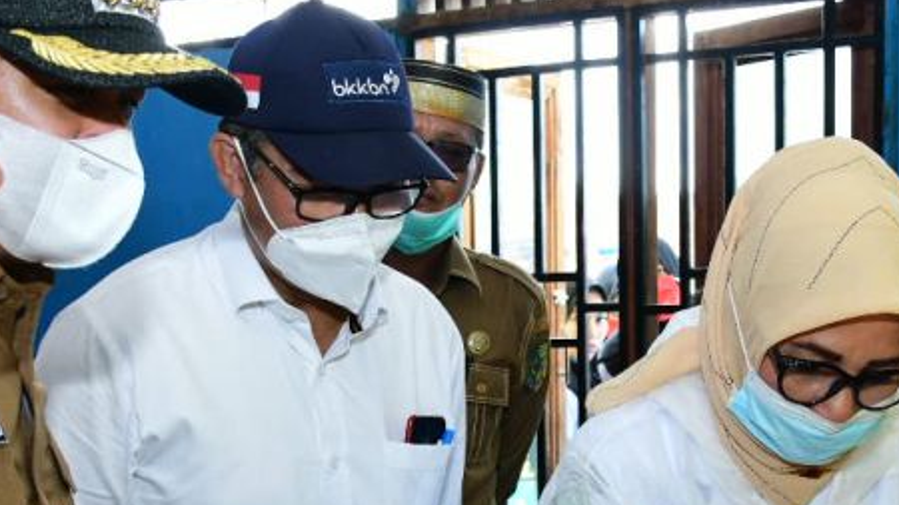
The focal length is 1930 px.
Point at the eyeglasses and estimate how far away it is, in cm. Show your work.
Position in the image: (338, 196)
Endpoints: (244, 152), (410, 212)
Size in the image = √((410 - 244)² + (212 - 152)²) = 177 px
Real size ≈ 16.9 cm
Distance from the camera = focal length × real size / size in the image = 1930 × 16.9 / 177 = 184.3 cm
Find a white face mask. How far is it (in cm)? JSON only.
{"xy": [50, 188], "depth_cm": 144.7}
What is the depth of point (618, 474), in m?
1.739
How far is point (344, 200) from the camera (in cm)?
184.4
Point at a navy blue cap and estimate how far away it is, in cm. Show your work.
Position in the image: (330, 98)
Endpoints: (254, 28), (420, 180)
Size in the image = √((420 - 254)² + (180 - 28)²) = 225 px
Real size ≈ 21.4 cm
Distance from the camera = focal length × real size / size in the image = 1930 × 21.4 / 225 = 183.6 cm
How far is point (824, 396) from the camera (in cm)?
167.8
